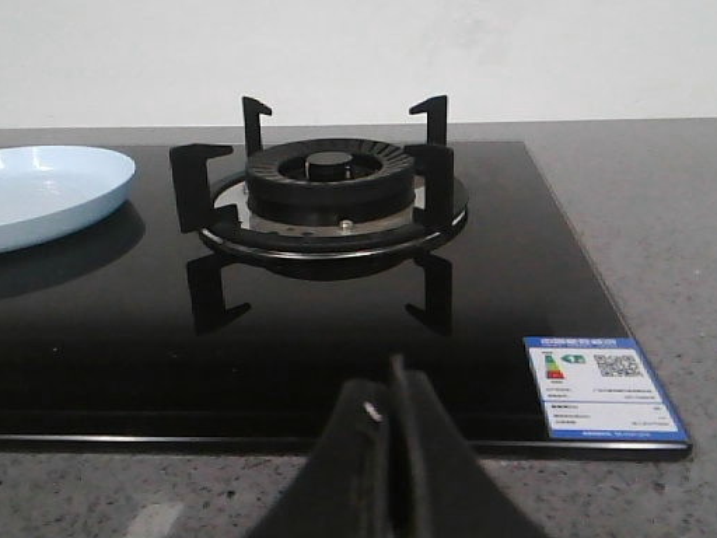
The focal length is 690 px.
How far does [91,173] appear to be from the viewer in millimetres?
511

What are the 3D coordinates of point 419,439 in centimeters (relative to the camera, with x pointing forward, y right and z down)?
(9.1, 0.8, 2.2)

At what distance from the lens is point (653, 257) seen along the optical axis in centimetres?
38.5

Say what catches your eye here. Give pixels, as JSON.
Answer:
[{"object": "hob glass", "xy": [352, 328]}]

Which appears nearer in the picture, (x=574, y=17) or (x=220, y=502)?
(x=220, y=502)

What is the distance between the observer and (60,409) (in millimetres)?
265

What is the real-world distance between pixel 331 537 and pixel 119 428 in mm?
203

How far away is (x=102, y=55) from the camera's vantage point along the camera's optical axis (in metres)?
0.70

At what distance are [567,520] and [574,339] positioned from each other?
0.10 m

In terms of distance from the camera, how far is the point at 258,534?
2.87 inches

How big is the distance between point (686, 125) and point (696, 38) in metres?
0.09

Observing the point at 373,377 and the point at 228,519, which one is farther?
the point at 373,377

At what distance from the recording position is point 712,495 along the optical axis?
0.718 feet

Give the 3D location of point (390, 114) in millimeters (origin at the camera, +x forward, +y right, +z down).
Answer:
(711, 33, -161)

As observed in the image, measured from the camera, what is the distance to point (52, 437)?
0.25 m

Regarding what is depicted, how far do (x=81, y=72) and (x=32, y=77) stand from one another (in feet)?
0.17

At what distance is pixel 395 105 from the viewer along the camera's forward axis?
0.71 m

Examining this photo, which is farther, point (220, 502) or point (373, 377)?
point (373, 377)
